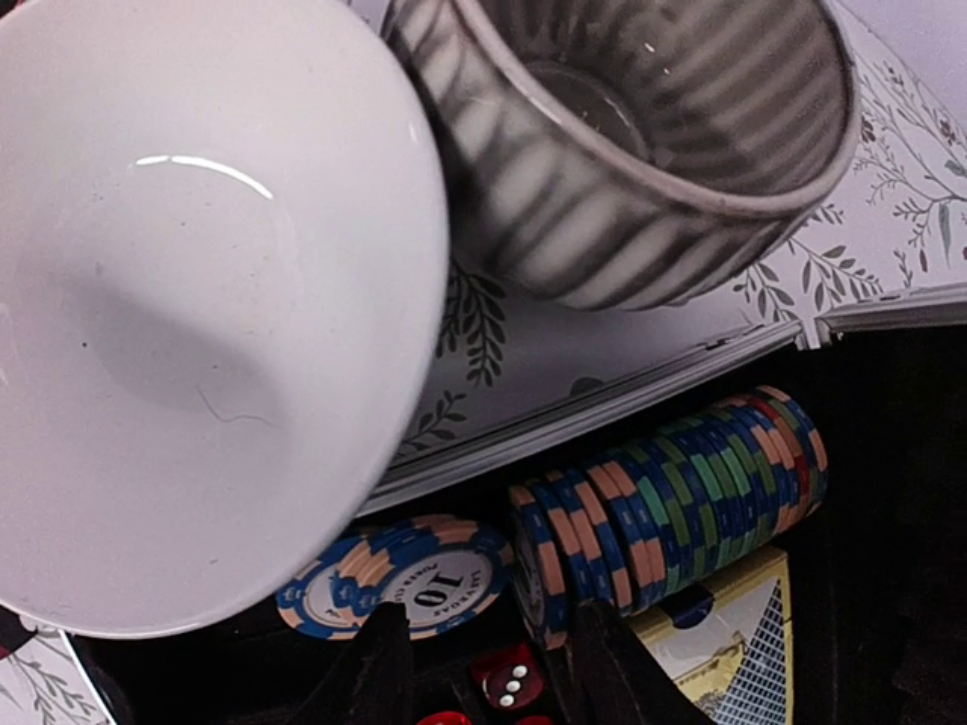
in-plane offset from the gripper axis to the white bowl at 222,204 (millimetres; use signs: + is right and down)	(-62, -75)
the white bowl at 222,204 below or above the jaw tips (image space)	above
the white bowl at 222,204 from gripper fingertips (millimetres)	108
